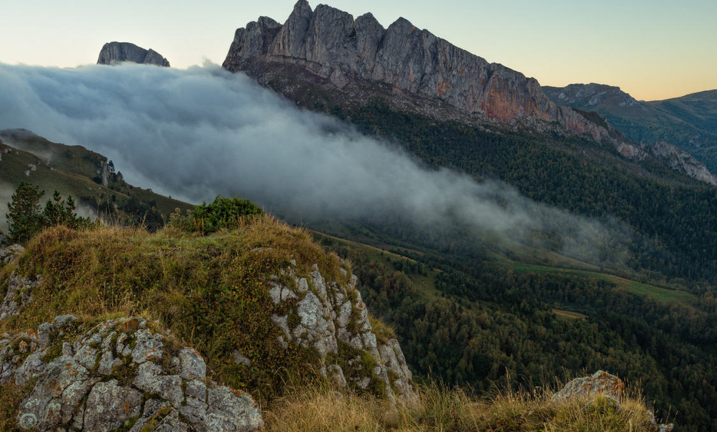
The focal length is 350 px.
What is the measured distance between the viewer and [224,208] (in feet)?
46.3

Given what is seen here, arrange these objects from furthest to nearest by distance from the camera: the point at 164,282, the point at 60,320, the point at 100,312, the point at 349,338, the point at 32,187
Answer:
the point at 32,187, the point at 349,338, the point at 164,282, the point at 100,312, the point at 60,320

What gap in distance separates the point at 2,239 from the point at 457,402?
30.1 metres

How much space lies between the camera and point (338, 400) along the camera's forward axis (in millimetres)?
6945

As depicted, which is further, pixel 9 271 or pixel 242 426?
pixel 9 271

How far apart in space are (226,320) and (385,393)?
5.51 meters

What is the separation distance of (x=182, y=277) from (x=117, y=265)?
5.06 feet

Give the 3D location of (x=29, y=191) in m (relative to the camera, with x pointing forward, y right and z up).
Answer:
(26.84, -24.34, 1.68)

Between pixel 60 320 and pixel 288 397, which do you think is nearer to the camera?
pixel 60 320

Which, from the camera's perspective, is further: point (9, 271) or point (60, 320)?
point (9, 271)

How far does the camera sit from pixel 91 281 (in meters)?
8.70

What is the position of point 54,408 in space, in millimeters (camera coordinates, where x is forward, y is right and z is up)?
(4201, -3603, -2305)

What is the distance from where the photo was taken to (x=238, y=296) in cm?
935

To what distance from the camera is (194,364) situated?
519 cm

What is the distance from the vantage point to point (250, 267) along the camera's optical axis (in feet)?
32.6

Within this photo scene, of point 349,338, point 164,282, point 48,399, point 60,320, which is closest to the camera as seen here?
point 48,399

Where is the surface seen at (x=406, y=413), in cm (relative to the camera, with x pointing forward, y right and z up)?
(646, 91, -376)

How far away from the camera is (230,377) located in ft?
26.0

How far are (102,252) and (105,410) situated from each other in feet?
21.6

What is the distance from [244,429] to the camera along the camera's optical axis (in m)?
4.82

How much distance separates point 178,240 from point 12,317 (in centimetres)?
415

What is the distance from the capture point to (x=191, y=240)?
1162cm

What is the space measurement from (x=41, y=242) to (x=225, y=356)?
6.44 metres
